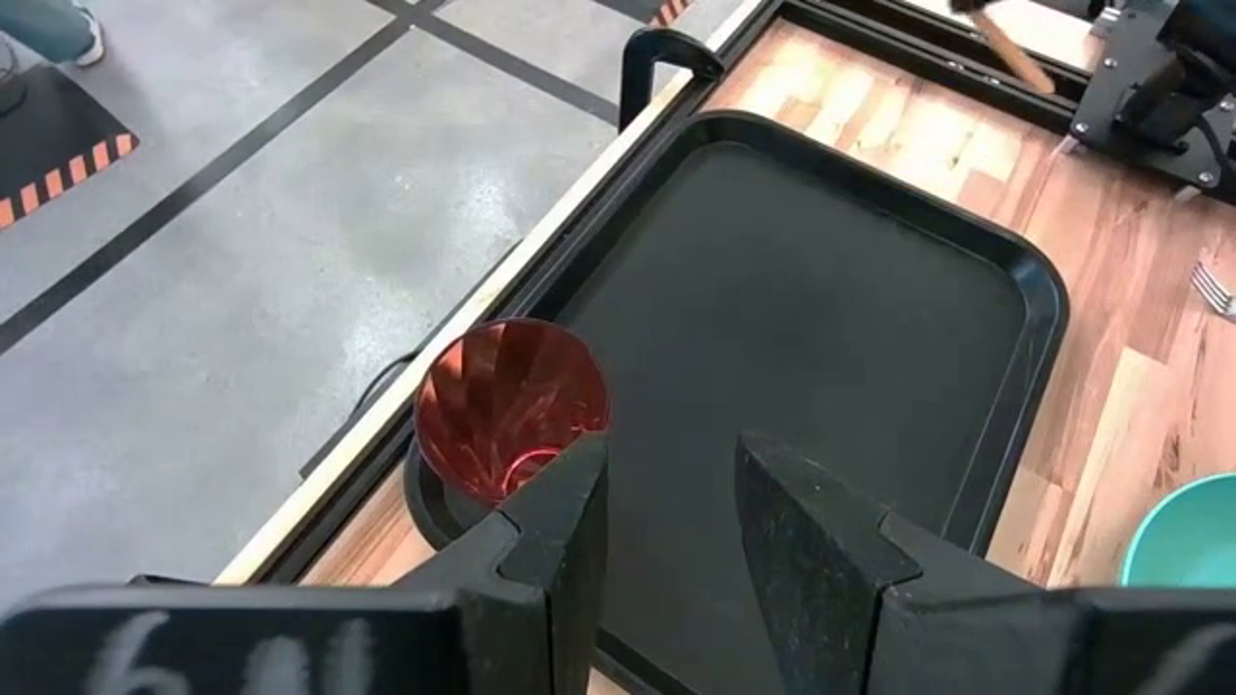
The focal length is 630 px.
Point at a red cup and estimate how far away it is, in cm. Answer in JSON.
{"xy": [512, 396], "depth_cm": 34.5}
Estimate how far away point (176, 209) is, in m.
1.631
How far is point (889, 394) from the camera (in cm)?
46.7
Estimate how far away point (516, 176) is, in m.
1.702
